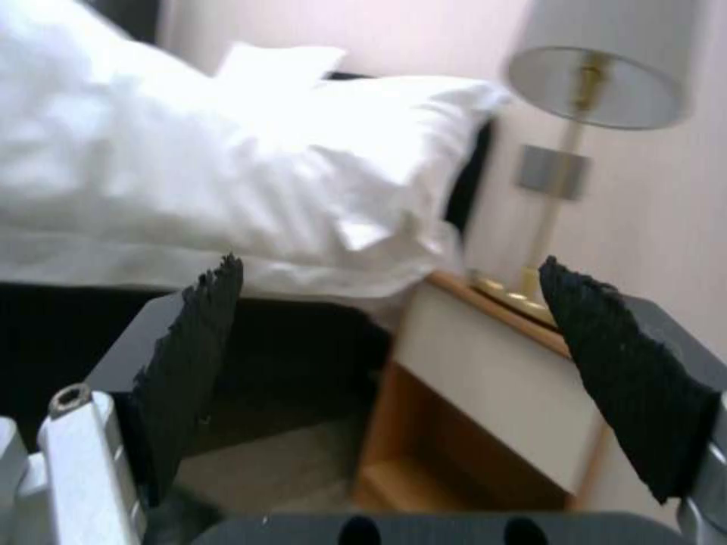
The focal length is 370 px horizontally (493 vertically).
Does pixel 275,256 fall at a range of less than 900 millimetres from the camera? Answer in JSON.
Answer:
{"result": true}
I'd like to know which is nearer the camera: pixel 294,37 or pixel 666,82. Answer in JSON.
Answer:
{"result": "pixel 666,82"}
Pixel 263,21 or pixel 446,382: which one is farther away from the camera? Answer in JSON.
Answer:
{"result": "pixel 263,21"}
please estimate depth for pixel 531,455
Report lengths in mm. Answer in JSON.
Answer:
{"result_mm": 609}
